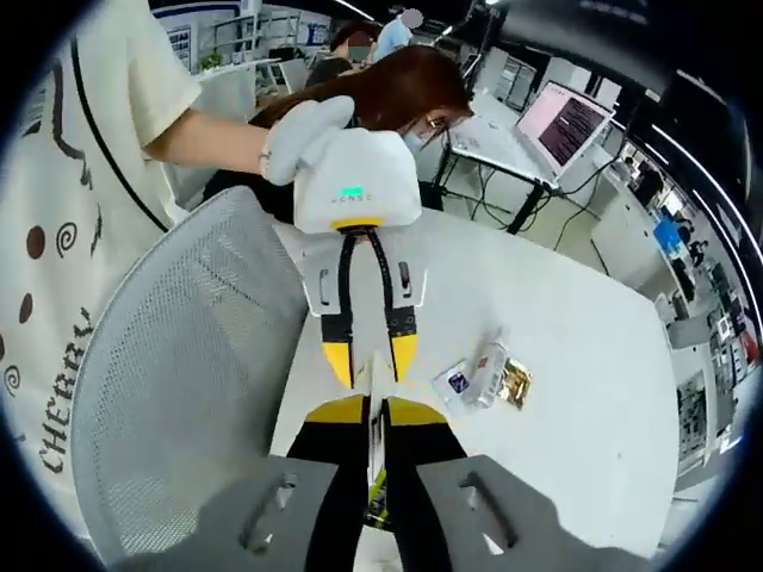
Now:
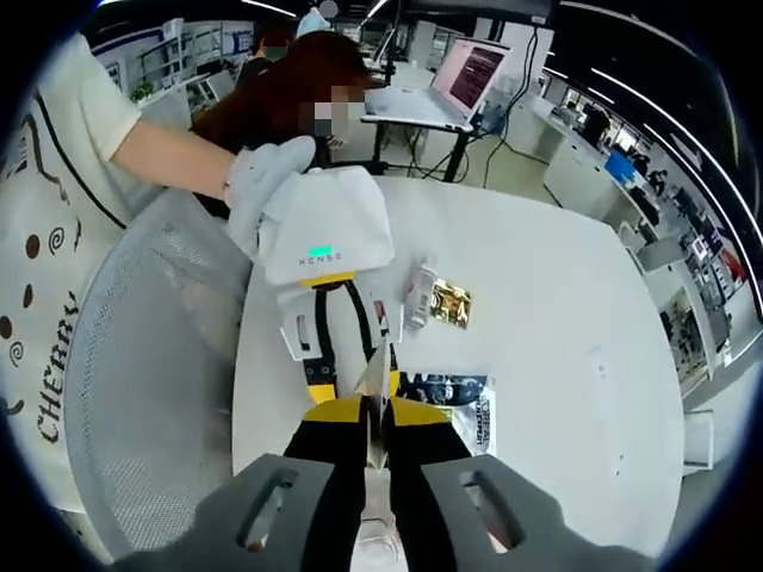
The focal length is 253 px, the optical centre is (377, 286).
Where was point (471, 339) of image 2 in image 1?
[524, 420]
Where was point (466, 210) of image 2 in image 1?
[538, 275]
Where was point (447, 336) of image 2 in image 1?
[505, 417]
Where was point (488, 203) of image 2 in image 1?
[557, 269]
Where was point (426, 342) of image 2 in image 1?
[485, 421]
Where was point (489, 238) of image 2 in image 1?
[555, 312]
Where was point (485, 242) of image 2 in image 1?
[552, 316]
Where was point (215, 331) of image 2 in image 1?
[258, 368]
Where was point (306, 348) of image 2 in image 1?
moved
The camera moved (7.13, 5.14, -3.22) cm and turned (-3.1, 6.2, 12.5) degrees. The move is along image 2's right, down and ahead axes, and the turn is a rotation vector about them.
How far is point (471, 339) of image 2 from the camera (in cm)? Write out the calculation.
Match in image 1: (524, 420)
Lens distortion: too large to triangulate
Depth by eye ≈ 32.7 cm
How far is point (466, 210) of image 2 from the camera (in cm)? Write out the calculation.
Match in image 1: (538, 275)
Lens distortion: too large to triangulate
Depth by eye ≈ 49.4 cm
